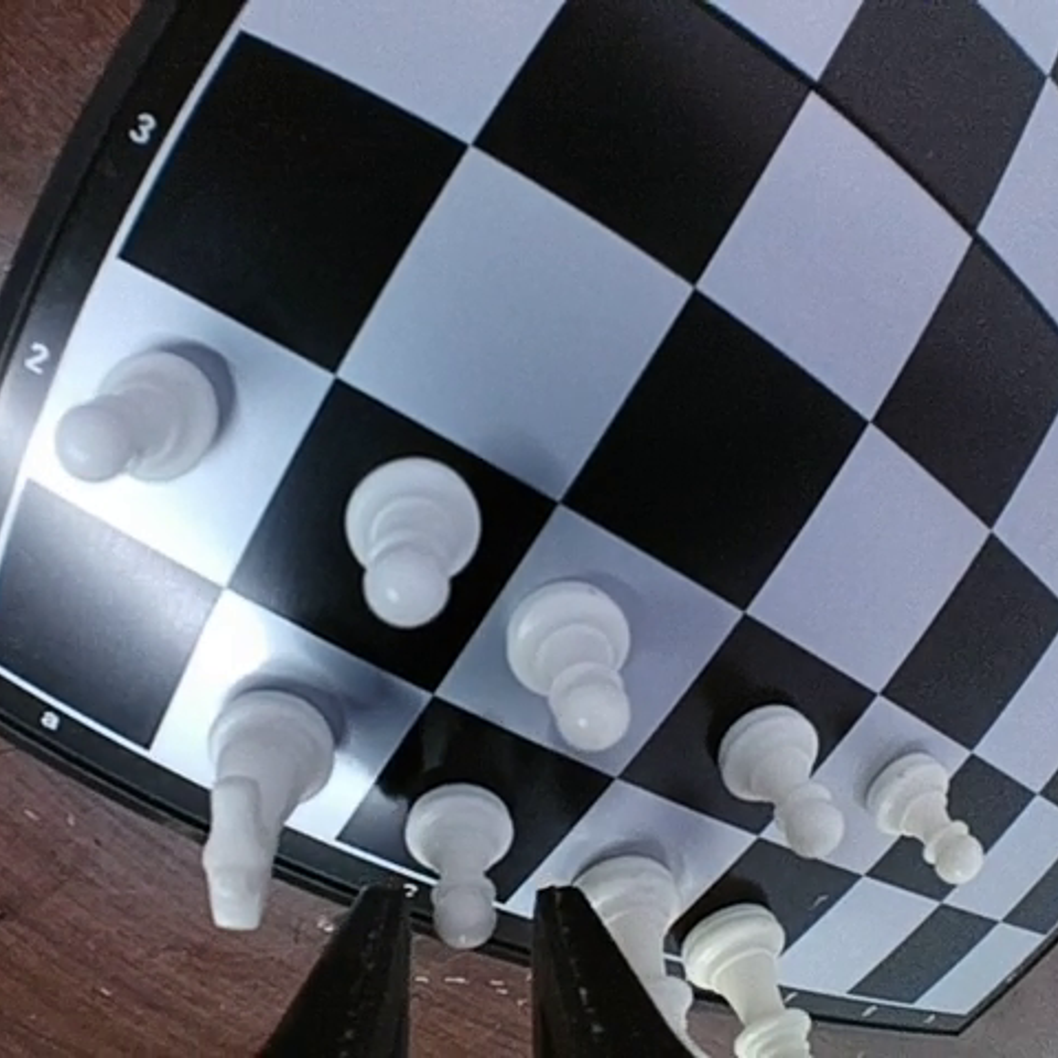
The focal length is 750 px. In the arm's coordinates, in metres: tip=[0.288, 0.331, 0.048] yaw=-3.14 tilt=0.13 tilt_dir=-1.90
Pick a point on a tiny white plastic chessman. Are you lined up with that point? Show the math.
Tiny white plastic chessman: pixel (459, 832)
Where the gripper would land: (470, 923)
Offset right in the image ~ -0.001 m
Offset up in the image ~ 0.009 m
Image right, in the arm's axes = (cos(yaw), sin(yaw)) = (cos(-3.14), sin(-3.14)) = (-1.000, -0.002)
Image up, in the arm's axes = (-sin(yaw), cos(yaw)) = (0.002, -1.000)
Move = offset right * image right + offset up * image up = -0.001 * (-1.000, -0.002) + 0.009 * (0.002, -1.000) = (0.001, -0.009) m
New position = tip + move = (0.288, 0.331) + (0.001, -0.009) = (0.289, 0.322) m
Distance to move = sqrt(0.001**2 + (-0.009)**2) = 0.009 m
Lined up (within 0.02 m)? 0.009 < 0.02, so yes
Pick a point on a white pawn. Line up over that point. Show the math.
White pawn: pixel (768, 754)
Where the gripper would land: (470, 923)
Offset right in the image ~ 0.044 m
Offset up in the image ~ 0.017 m
Image right, in the arm's axes = (cos(yaw), sin(yaw)) = (cos(-3.14), sin(-3.14)) = (-1.000, -0.002)
Image up, in the arm's axes = (-sin(yaw), cos(yaw)) = (0.002, -1.000)
Move = offset right * image right + offset up * image up = 0.044 * (-1.000, -0.002) + 0.017 * (0.002, -1.000) = (-0.044, -0.017) m
New position = tip + move = (0.288, 0.331) + (-0.044, -0.017) = (0.244, 0.314) m
Distance to move = sqrt((-0.044)**2 + (-0.017)**2) = 0.047 m
Lined up before the move (within 0.02 m)? 0.047 >= 0.02, so no
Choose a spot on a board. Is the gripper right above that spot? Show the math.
Board: pixel (759, 307)
Where the gripper would land: (470, 923)
Offset right in the image ~ 0.038 m
Offset up in the image ~ 0.079 m
Image right, in the arm's axes = (cos(yaw), sin(yaw)) = (cos(-3.14), sin(-3.14)) = (-1.000, -0.002)
Image up, in the arm's axes = (-sin(yaw), cos(yaw)) = (0.002, -1.000)
Move = offset right * image right + offset up * image up = 0.038 * (-1.000, -0.002) + 0.079 * (0.002, -1.000) = (-0.038, -0.079) m
New position = tip + move = (0.288, 0.331) + (-0.038, -0.079) = (0.250, 0.252) m
Distance to move = sqrt((-0.038)**2 + (-0.079)**2) = 0.088 m
Lined up (within 0.02 m)? 0.088 >= 0.02, so no
